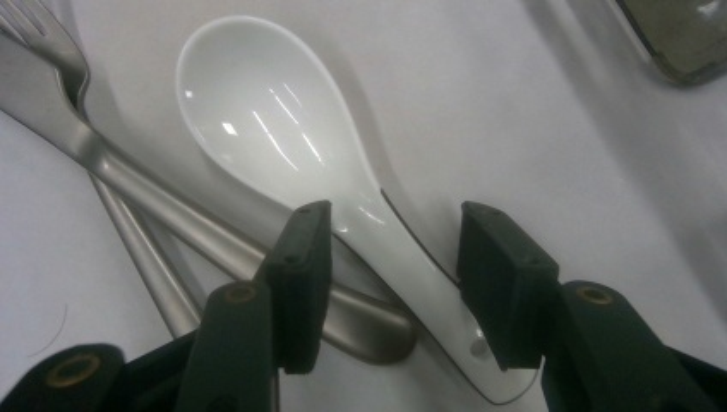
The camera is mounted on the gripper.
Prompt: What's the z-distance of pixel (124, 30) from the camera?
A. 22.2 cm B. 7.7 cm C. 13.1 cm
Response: C

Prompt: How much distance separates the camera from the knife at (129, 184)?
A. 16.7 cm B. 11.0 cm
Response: B

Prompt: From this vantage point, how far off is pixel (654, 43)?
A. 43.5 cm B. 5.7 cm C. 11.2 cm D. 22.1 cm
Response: C

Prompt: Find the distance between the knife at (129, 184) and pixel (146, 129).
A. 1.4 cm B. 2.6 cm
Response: B

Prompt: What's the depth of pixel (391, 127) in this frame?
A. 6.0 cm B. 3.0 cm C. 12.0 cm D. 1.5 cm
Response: C

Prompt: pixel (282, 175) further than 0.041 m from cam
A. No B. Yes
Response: B

